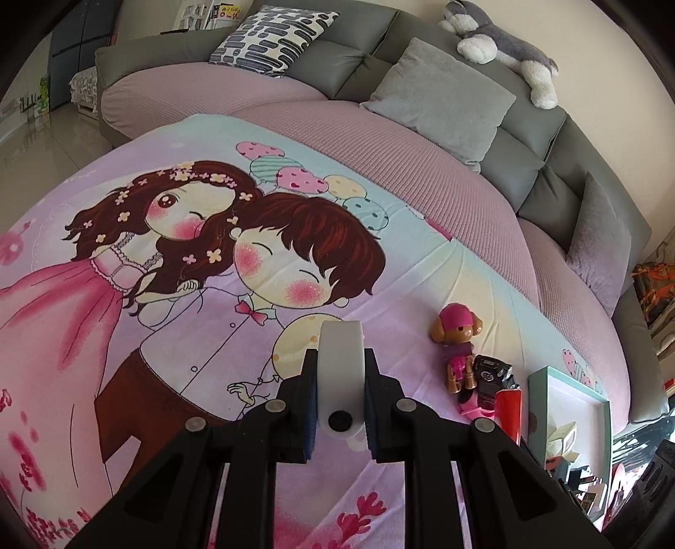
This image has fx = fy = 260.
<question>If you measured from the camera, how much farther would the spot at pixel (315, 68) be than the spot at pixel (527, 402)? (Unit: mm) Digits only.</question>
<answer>476</answer>
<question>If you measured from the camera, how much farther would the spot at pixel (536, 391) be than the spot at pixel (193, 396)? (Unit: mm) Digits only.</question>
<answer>80</answer>
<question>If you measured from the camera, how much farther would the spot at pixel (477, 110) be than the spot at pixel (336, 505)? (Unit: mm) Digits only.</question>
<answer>431</answer>
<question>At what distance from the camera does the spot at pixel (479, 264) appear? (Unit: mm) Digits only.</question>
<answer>335</answer>
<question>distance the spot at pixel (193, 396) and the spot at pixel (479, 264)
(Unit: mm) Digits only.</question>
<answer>373</answer>
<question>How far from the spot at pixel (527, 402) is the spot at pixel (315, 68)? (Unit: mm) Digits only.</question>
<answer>1107</answer>
